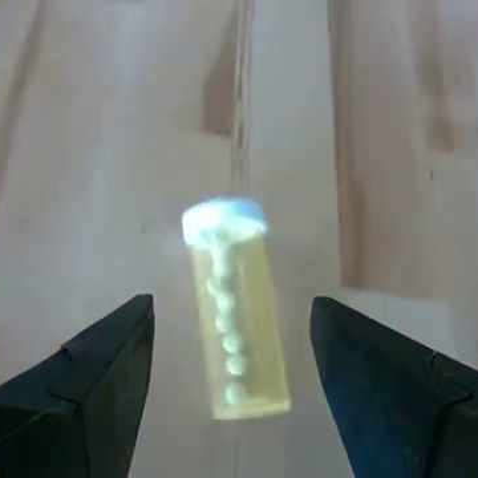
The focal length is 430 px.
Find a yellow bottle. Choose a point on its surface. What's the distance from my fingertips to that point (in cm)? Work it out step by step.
Where the fingertips would meet: at (241, 317), depth ≈ 11.0 cm
Yellow bottle: at (238, 316), depth ≈ 14.3 cm
Ahead = object depth - fingertip depth = 14.3 - 11.0 = 3.3 cm
Right of the fingertips ≈ 0.2 cm
Down from the fingertips ≈ 0.5 cm
Distance = √(ahead² + right² + down²) = √(3.3² + 0.2² + 0.5²) = 3.3 cm
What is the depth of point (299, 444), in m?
0.137
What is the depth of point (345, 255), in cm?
16.5
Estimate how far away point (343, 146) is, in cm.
18.4
